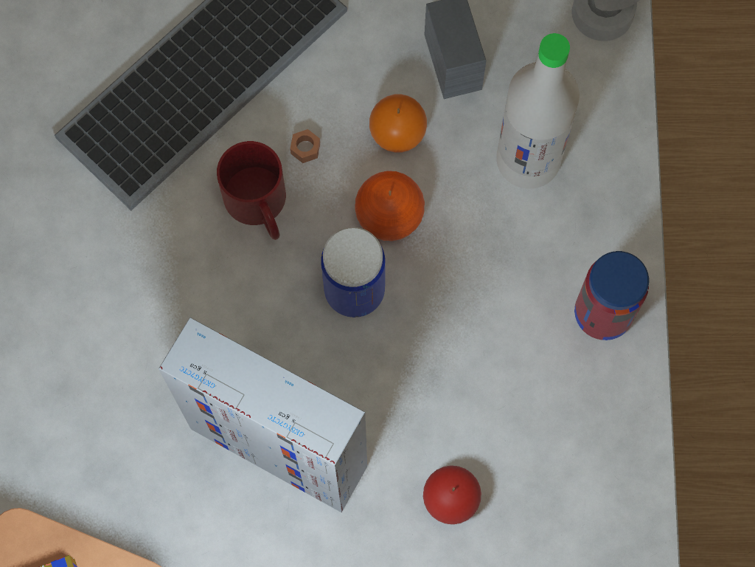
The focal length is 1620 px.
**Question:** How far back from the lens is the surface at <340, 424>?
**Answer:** I'd estimate 1.52 meters.

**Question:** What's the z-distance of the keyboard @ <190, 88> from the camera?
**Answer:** It's 1.91 meters away.

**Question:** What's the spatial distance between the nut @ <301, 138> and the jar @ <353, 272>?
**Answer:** Approximately 0.24 meters.

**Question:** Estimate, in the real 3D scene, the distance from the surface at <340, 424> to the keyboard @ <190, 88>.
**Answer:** About 0.56 meters, straight-line.

